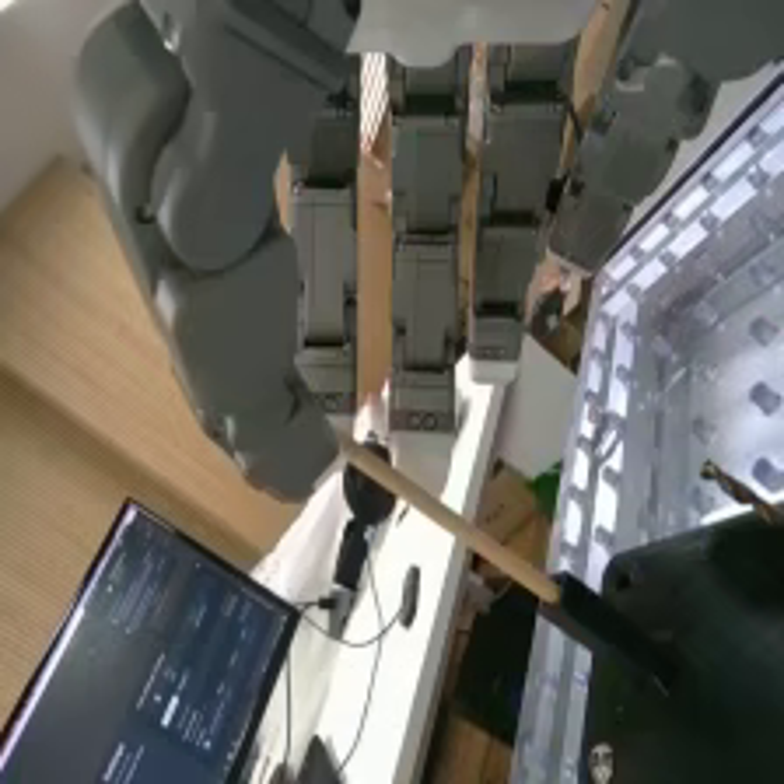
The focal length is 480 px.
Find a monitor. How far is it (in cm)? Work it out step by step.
Position in the image: (166, 666)
Edge pixels: (57, 637), (251, 741)
Size in the image = √((251 − 57)² + (741 − 637)²) = 220 px
Real size ≈ 31.8 cm
Depth = focal length × real size ÷ size in the image = 480 × 31.8 ÷ 220 = 69.4 cm
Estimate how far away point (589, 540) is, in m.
0.234
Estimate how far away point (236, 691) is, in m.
0.740
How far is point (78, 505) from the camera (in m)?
2.288
